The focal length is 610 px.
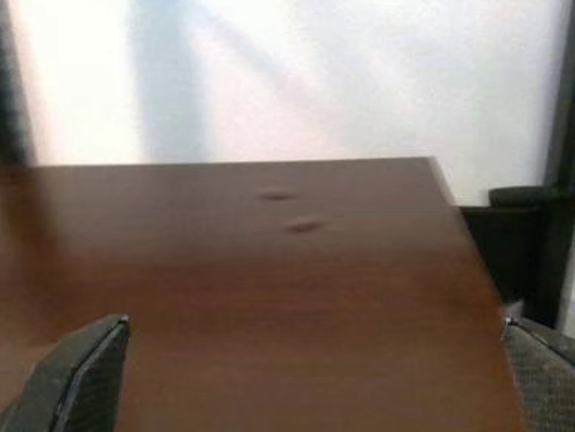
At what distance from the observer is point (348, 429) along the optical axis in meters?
0.293

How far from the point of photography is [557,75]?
0.851 meters

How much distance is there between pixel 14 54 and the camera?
918 mm

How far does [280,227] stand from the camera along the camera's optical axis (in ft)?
1.747

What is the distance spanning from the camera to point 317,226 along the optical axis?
1.744 feet

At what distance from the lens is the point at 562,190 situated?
2.810ft

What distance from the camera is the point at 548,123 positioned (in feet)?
2.879

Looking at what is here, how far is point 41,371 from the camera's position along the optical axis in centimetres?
8.5

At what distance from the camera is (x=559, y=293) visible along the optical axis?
2.998 ft

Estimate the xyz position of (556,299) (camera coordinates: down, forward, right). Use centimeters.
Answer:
(12.6, 91.7, 40.0)
